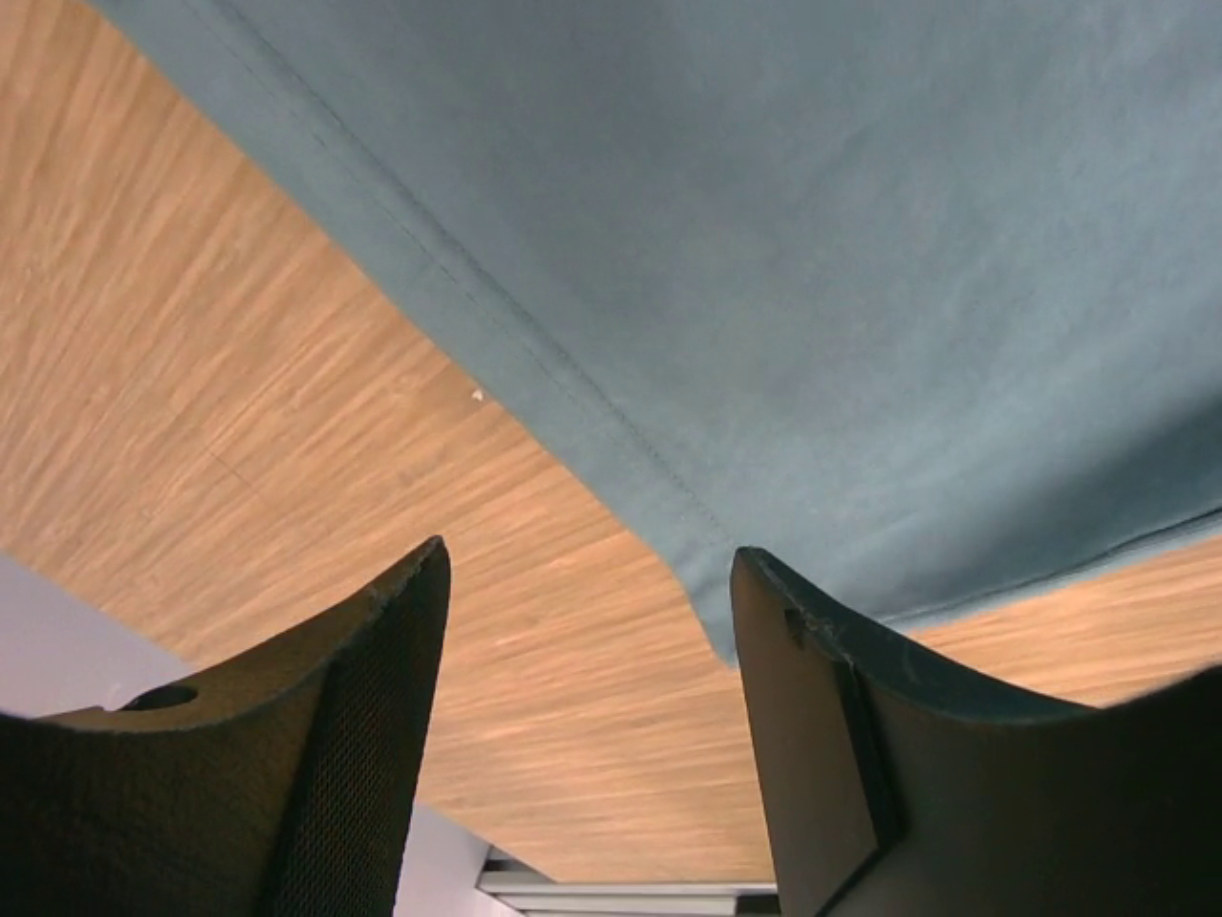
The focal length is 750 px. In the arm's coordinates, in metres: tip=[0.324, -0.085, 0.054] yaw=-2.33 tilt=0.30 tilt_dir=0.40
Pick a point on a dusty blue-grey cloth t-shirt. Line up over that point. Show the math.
Dusty blue-grey cloth t-shirt: at (846, 281)
Going straight down, the gripper lands at: (645, 420)
Gap right in the picture ≈ 0.037 m
Gap up in the picture ≈ 0.044 m
Picture right, in the arm's axes = (cos(yaw), sin(yaw)) = (cos(-2.33), sin(-2.33)) = (-0.688, -0.725)
Picture up, in the arm's axes = (-sin(yaw), cos(yaw)) = (0.725, -0.688)
Move = gap right · picture right + gap up · picture up = 0.037 · (-0.688, -0.725) + 0.044 · (0.725, -0.688) = (0.006, -0.057) m
Goal = tip + move = (0.324, -0.085) + (0.006, -0.057) = (0.330, -0.142) m
Length of the move = √(0.006² + (-0.057)²) = 0.057 m
Lined up before the move (within 0.02 m)? 0.057 ≥ 0.02, so no
